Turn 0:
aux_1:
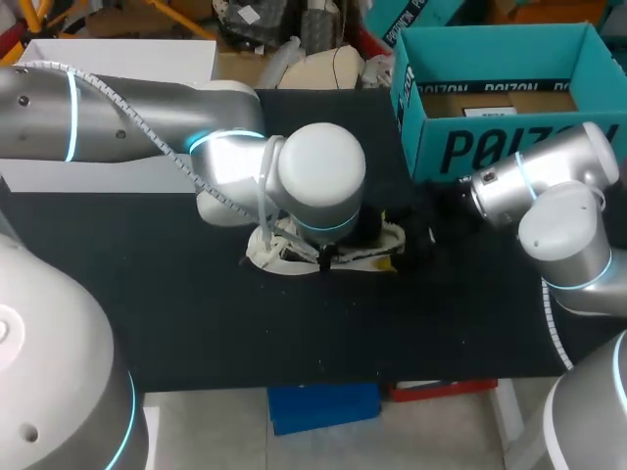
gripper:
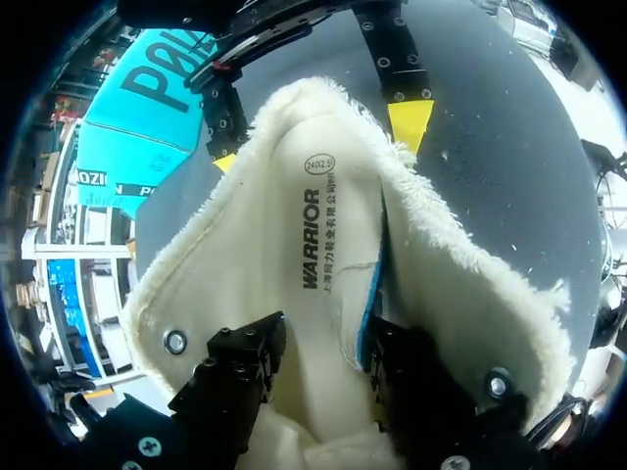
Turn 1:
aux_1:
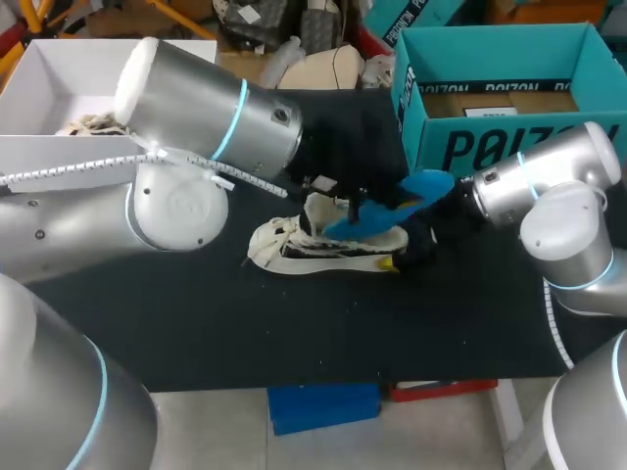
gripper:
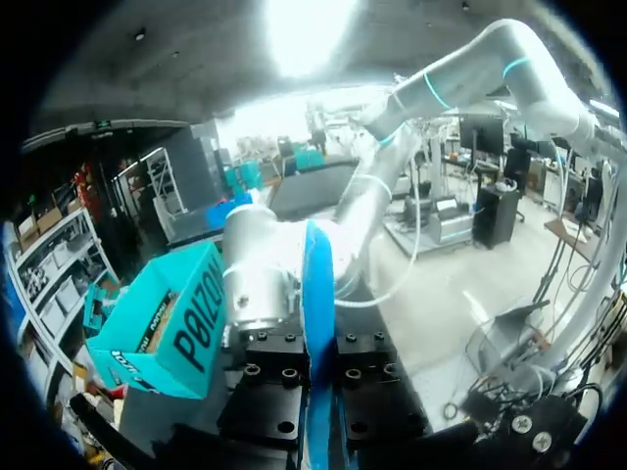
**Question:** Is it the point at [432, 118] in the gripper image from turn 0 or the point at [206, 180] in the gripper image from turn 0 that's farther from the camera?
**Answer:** point at [206, 180] in the gripper image from turn 0

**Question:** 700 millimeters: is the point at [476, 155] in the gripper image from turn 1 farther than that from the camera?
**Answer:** Yes

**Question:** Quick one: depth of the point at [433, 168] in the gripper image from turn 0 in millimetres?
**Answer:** 98

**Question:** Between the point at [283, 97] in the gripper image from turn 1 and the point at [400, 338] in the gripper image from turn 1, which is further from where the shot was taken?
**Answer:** point at [283, 97] in the gripper image from turn 1

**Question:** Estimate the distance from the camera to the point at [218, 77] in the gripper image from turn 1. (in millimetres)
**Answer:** 3058

